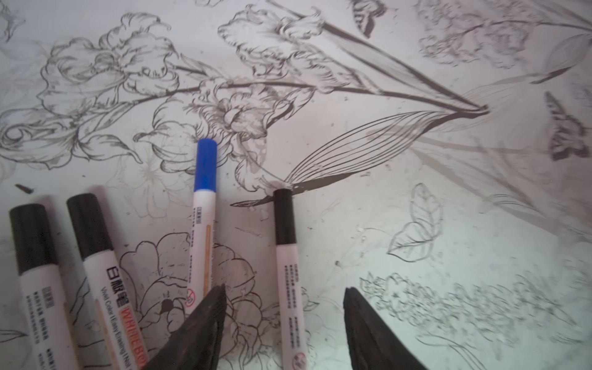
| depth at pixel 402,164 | 17.8 centimeters |
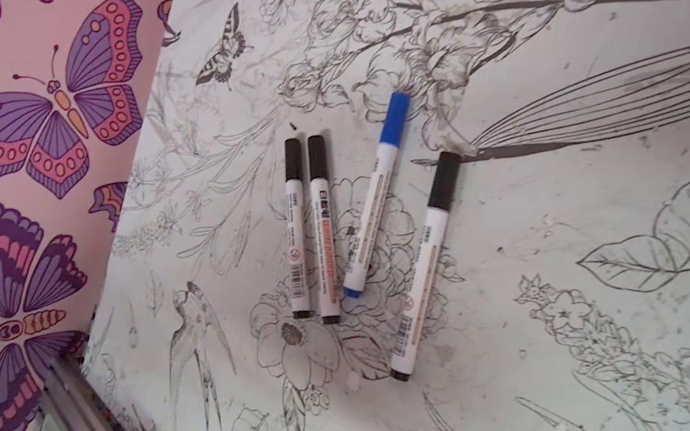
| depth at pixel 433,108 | 33.3 centimeters |
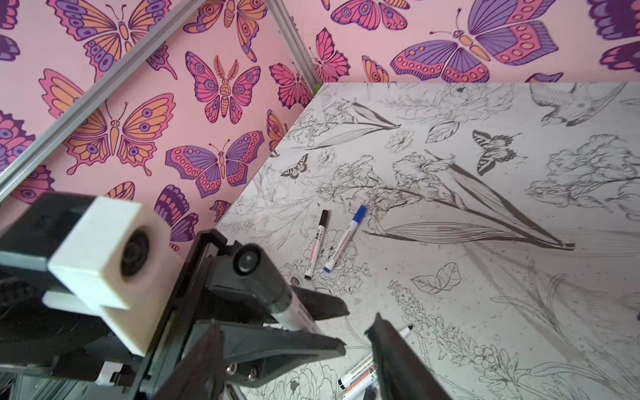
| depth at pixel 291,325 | 12.6 centimeters |
